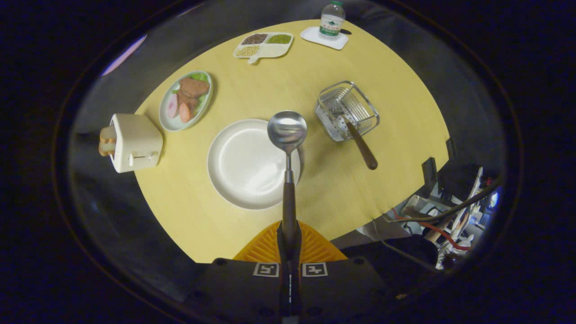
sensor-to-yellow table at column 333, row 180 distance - 30.9 centimeters
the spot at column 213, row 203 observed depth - 33.4 centimeters
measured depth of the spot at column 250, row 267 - 6.1 centimeters
